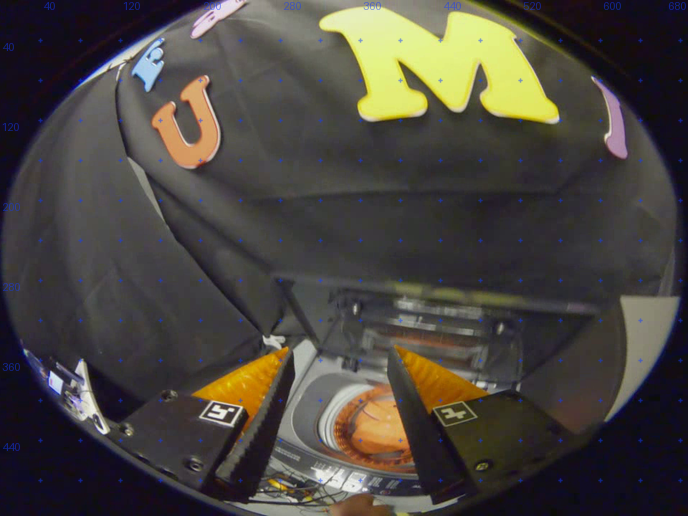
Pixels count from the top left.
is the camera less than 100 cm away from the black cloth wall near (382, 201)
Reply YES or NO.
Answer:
YES
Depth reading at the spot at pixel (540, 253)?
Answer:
40.9 cm
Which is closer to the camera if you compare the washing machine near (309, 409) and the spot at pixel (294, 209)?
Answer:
the washing machine near (309, 409)
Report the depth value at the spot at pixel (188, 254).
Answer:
75.9 cm
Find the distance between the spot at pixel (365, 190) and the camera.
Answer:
46.6 cm
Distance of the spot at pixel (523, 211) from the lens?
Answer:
36.3 cm
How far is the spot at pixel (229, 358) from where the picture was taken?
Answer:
106.8 cm
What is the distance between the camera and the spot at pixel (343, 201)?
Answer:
50.8 cm
